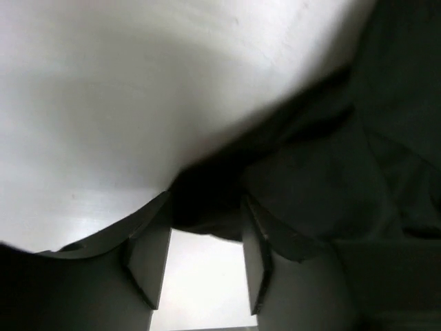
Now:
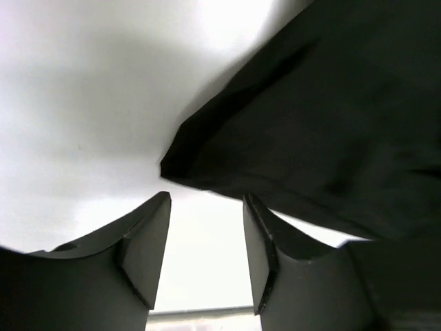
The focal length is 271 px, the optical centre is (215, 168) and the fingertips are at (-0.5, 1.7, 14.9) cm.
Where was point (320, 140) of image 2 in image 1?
[326, 198]
